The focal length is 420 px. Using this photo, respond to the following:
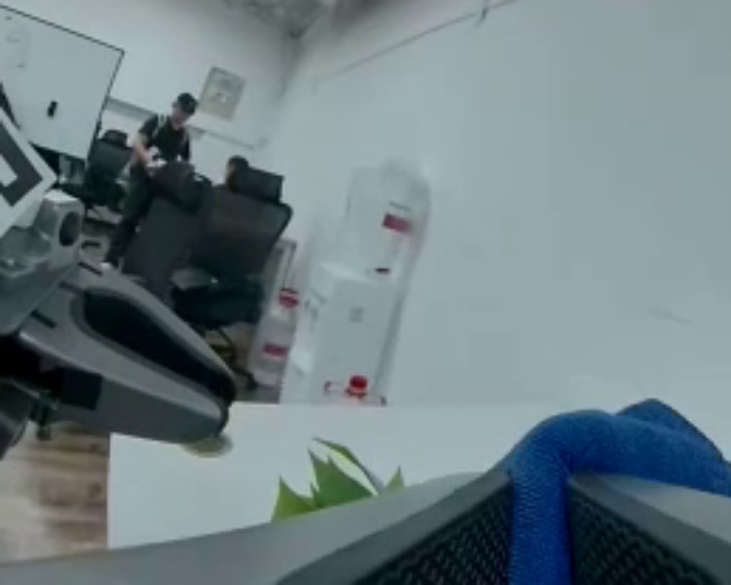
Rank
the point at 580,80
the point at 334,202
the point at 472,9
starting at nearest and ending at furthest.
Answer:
the point at 580,80 → the point at 472,9 → the point at 334,202

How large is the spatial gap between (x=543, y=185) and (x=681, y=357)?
0.714 metres

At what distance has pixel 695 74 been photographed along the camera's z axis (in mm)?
779

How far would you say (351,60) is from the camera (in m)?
3.441

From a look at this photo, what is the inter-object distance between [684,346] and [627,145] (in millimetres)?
580

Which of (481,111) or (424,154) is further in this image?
(424,154)

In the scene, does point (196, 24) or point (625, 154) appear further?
point (196, 24)

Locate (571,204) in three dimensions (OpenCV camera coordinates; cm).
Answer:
(58.1, -25.7, 112.6)

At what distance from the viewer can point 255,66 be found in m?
5.767

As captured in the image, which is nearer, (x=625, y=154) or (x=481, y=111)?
(x=625, y=154)

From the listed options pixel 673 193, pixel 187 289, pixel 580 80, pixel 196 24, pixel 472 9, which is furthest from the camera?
pixel 196 24

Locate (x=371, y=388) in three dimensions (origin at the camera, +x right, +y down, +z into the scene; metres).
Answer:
(0.014, 0.414, 1.924)

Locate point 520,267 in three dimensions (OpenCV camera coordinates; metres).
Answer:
(0.474, -0.077, 1.283)

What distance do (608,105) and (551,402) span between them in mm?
896

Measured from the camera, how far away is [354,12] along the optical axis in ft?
12.623

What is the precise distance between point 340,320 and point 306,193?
2.031 meters

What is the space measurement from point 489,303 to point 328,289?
0.699 m

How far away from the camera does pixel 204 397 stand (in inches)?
8.48

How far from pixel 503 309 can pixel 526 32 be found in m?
1.127

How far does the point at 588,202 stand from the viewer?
1065mm

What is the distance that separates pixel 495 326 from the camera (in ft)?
4.433

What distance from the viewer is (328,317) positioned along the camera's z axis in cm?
181.9

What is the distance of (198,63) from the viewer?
5.463 metres
